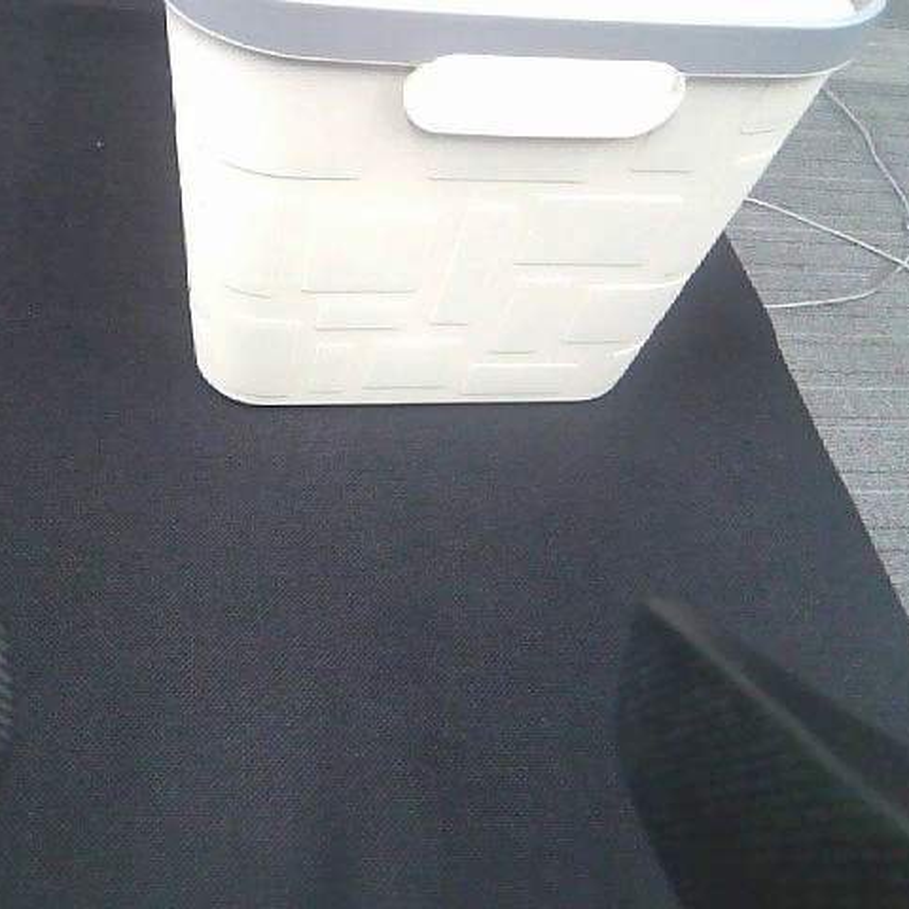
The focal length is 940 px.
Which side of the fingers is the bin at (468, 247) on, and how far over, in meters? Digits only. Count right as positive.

+0.063

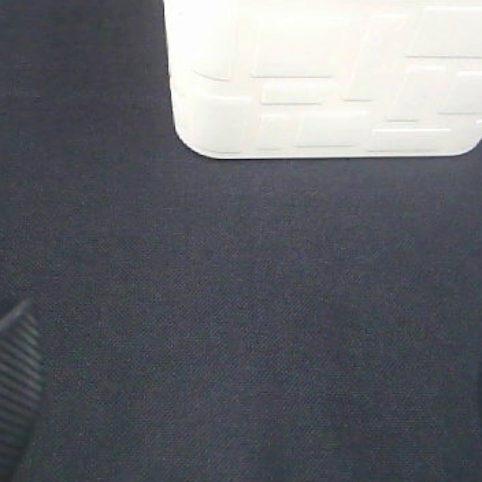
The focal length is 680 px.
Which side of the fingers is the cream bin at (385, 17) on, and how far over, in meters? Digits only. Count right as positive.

+0.067

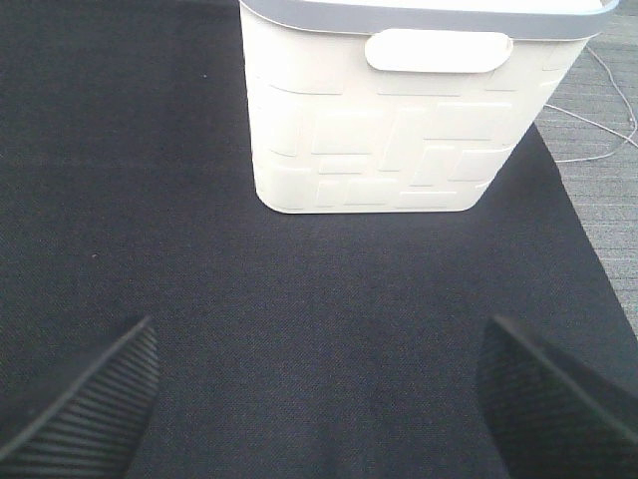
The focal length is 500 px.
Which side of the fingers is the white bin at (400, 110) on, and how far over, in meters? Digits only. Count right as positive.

+0.061

